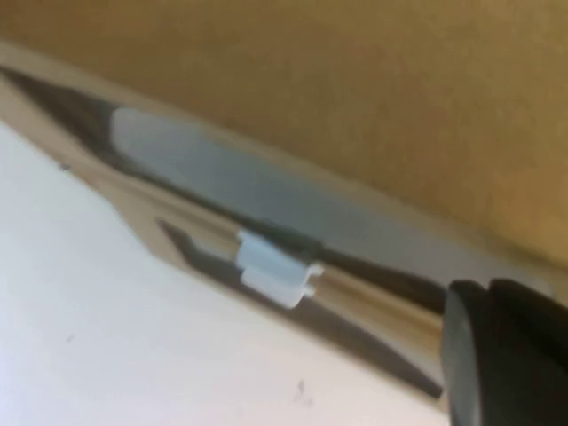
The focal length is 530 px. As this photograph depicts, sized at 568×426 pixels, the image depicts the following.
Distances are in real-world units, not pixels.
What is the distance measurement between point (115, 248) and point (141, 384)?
0.117 metres

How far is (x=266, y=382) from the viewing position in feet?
1.251

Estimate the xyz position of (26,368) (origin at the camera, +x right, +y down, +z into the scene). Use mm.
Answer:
(-199, 115, 430)

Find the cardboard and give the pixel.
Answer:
(356, 88)

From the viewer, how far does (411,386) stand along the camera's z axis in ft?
1.134

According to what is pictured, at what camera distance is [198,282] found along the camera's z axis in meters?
0.423

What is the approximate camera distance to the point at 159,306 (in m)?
0.423

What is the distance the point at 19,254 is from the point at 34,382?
0.115 meters

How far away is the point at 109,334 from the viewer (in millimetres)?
425

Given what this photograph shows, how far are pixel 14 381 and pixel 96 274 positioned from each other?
0.103m

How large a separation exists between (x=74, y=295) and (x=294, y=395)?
0.203 meters

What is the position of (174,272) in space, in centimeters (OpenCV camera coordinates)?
(-8.2, 3.8, 43.2)

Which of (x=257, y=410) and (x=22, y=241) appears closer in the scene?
(x=257, y=410)

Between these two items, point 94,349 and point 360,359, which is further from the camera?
point 94,349

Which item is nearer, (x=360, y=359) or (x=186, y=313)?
(x=360, y=359)

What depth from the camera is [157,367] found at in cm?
40.5

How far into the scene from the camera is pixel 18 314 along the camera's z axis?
0.451 metres

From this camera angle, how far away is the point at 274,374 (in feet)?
1.254
